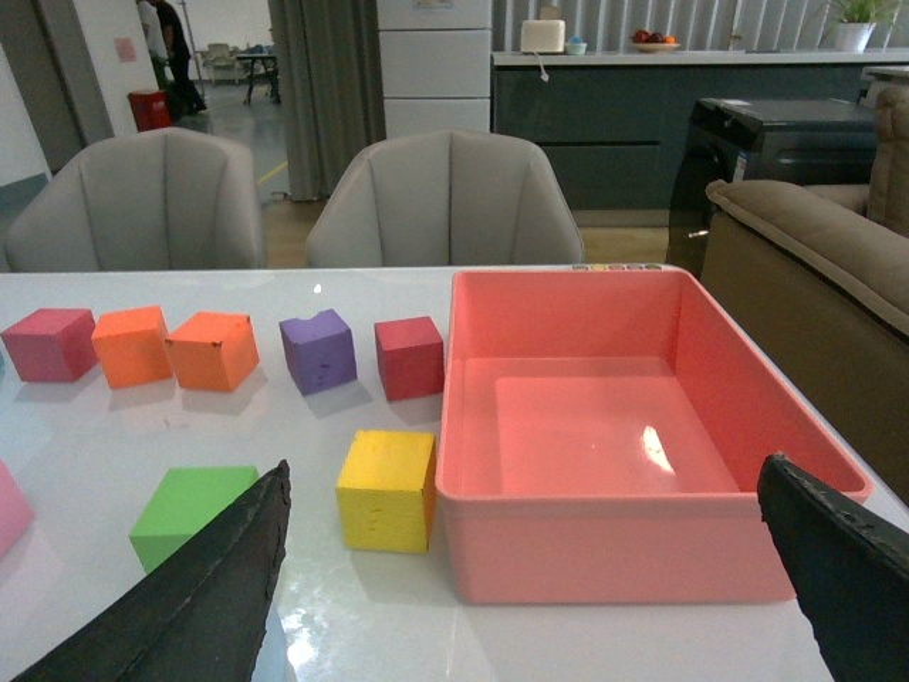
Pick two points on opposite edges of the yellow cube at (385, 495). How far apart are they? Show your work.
Physical size ≈ 8.5 cm
Opposite edges: (385, 431), (385, 550)
Apparent size = 550 - 431 = 119 px
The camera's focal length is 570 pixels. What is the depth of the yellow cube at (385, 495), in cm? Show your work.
Distance from the camera = focal length * physical size / apparent size = 570 * 8.5 / 119 = 40.7 cm
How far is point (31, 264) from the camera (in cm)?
101.8
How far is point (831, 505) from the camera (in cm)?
8.2
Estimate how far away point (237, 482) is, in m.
0.378
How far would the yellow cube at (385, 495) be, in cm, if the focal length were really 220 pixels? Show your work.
Distance from the camera = focal length * physical size / apparent size = 220 * 8.5 / 119 = 15.7 cm
